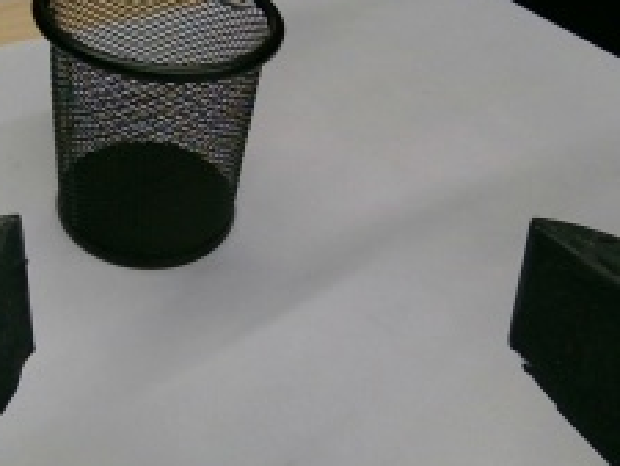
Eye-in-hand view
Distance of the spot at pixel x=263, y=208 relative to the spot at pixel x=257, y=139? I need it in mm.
56mm
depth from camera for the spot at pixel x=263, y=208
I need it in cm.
29.6cm
